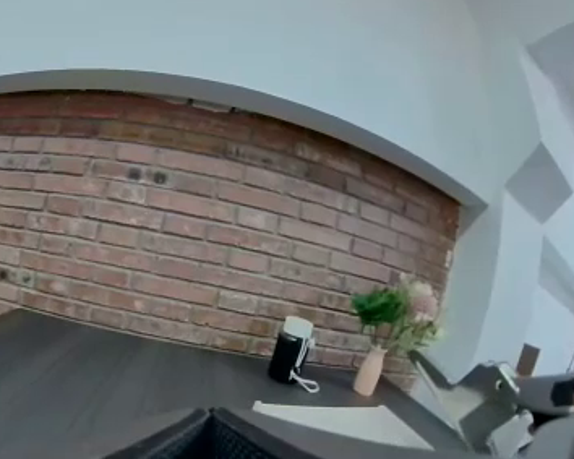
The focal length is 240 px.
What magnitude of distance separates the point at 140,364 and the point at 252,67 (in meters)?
0.742

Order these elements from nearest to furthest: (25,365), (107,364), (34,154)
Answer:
(25,365) → (107,364) → (34,154)

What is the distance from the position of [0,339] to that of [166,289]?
0.429 metres

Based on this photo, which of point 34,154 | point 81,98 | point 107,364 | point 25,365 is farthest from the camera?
point 81,98

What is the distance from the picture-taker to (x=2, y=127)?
43.5cm

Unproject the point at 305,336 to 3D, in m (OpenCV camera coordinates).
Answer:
(0.052, 0.243, 0.545)

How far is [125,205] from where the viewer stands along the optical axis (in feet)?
1.846

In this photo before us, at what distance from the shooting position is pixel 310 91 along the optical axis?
61.6cm

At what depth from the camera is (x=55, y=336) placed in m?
0.358

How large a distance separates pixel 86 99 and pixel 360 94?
76.1cm

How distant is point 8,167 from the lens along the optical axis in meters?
0.439

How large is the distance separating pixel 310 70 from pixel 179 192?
18.34 inches

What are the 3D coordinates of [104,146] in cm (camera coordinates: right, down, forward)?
(-47.7, -25.8, 55.5)

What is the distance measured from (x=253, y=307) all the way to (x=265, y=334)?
91 mm

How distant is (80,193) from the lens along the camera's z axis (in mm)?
519

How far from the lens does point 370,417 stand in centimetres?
33.6

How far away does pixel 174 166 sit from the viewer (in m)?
0.617

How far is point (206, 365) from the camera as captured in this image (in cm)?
49.5

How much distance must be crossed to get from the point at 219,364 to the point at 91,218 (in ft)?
1.728

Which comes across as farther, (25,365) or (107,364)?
(107,364)

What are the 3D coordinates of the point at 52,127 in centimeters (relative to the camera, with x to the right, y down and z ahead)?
(-64.0, -35.0, 50.2)

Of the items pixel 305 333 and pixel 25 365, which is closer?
pixel 25 365
